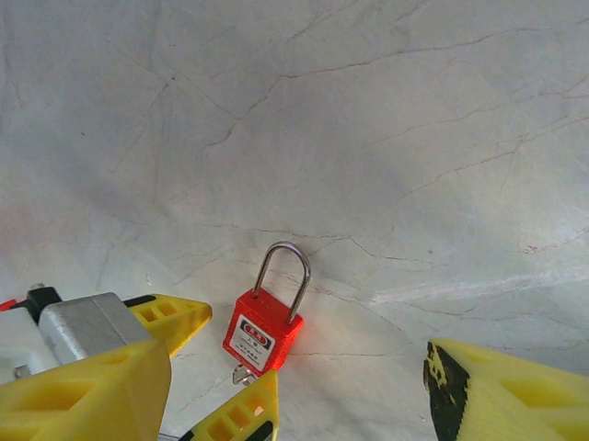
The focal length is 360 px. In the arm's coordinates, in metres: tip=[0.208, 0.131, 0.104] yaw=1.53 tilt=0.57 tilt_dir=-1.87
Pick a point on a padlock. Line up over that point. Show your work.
Padlock: at (264, 328)
Spot straight below the gripper: (401, 240)
Offset right in the image ~ -0.069 m
Offset up in the image ~ -0.063 m
Image right, in the arm's axes = (cos(yaw), sin(yaw)) = (cos(1.53), sin(1.53)) = (0.041, 0.999)
Image up, in the arm's axes = (-sin(yaw), cos(yaw)) = (-0.999, 0.041)
Move = offset right * image right + offset up * image up = -0.069 * (0.041, 0.999) + (-0.063) * (-0.999, 0.041) = (0.060, -0.072) m
New position = tip + move = (0.208, 0.131) + (0.060, -0.072) = (0.268, 0.059) m
Length of the move = sqrt(0.060**2 + (-0.072)**2) = 0.094 m
Lined up to begin with (within 0.02 m)? 0.094 >= 0.02, so no
